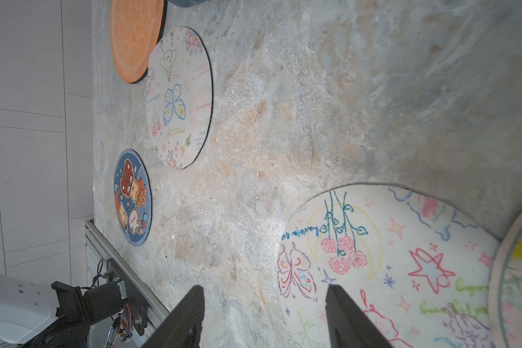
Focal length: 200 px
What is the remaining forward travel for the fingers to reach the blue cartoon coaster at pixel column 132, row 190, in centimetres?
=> approx. 29 centimetres
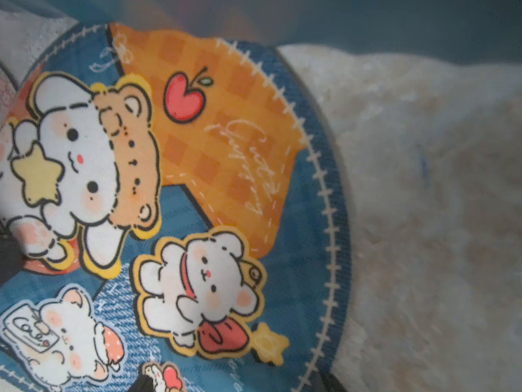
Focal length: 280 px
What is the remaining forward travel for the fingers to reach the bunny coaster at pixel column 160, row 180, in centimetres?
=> approx. 4 centimetres
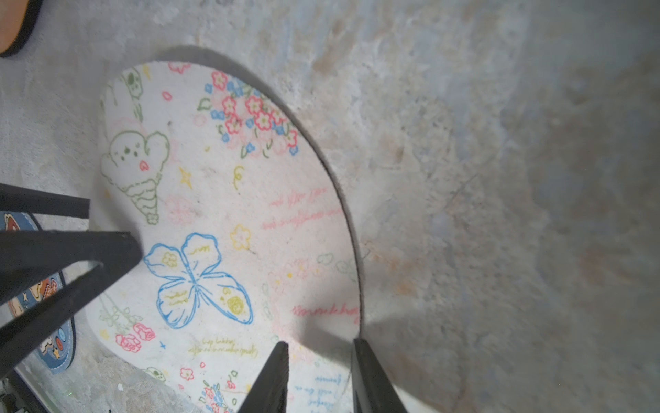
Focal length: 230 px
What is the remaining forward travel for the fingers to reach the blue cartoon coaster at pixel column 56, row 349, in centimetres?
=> approx. 10 centimetres
